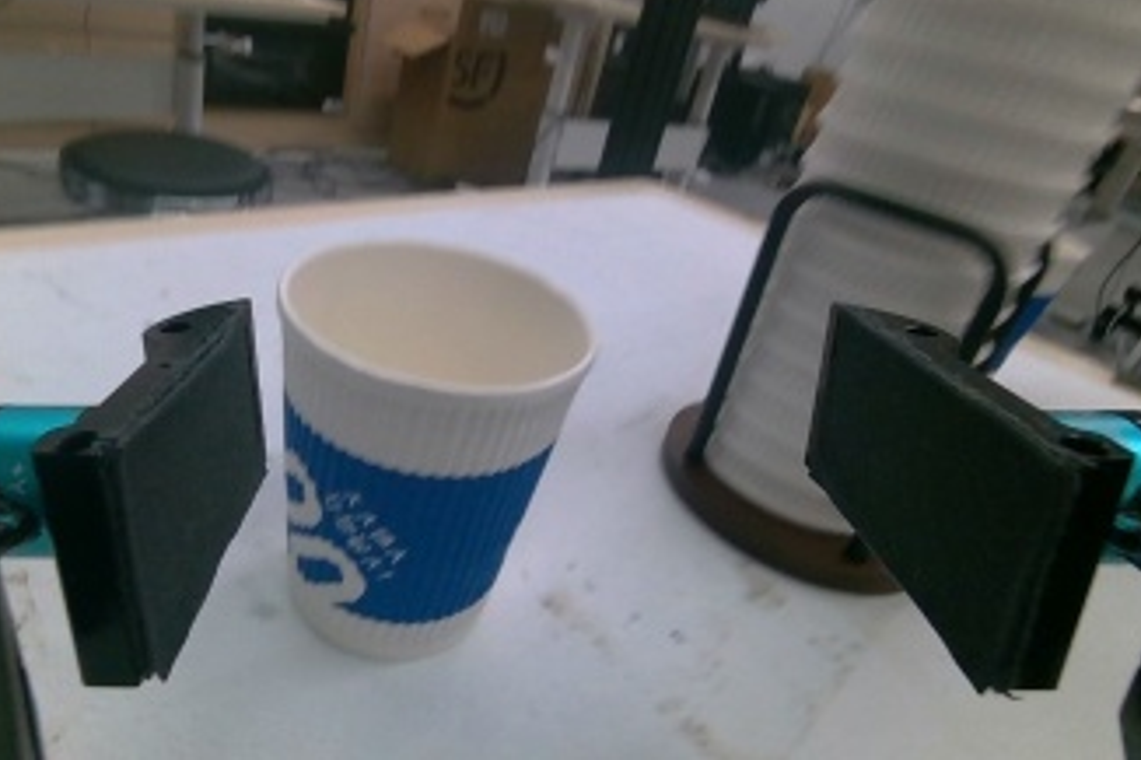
**Question:** Is the cup @ <435, 341>'s width bigger than 3 cm? (yes/no)
**Answer:** yes

